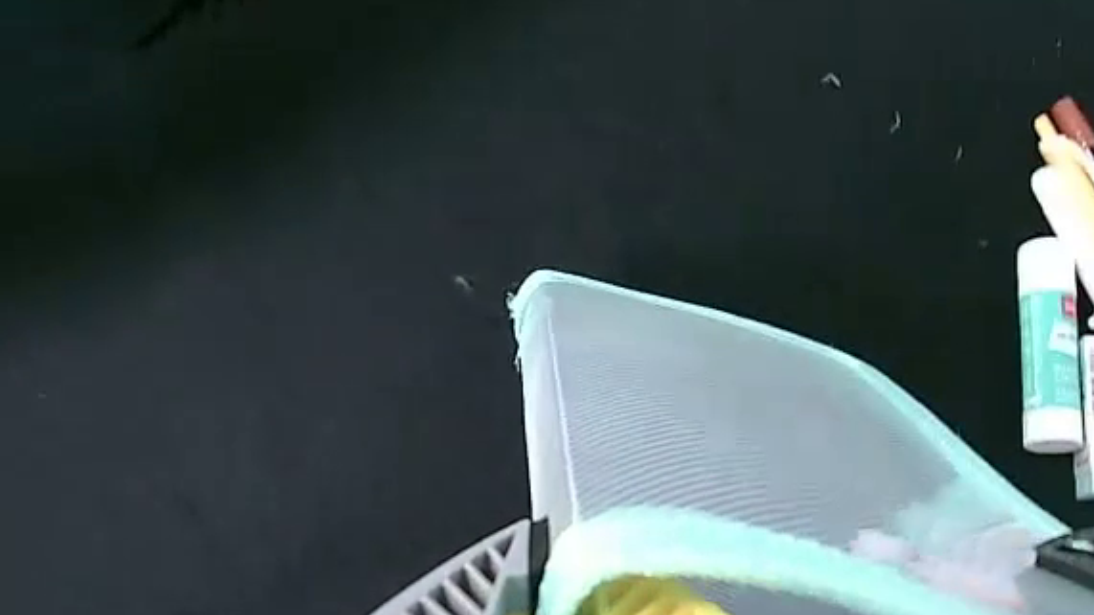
### How long is the white cylinder at (x=1045, y=263), measured along its longest visible side? Write numbers in words.
Nine centimetres.

